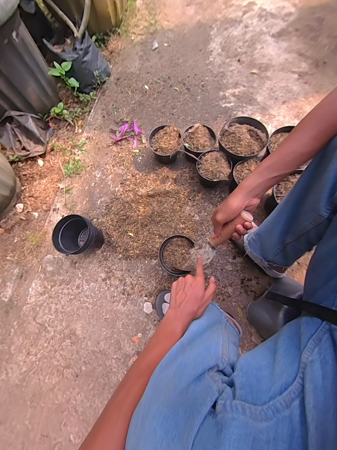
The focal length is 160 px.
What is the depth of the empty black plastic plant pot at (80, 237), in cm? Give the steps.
Edges: (51, 237), (104, 237)
Actual size ~ 19.5 cm
Size in pixels = 104 - 51 = 53 px
Depth = focal length * actual size / size in pixels = 160 * 19.5 / 53 = 58.9 cm
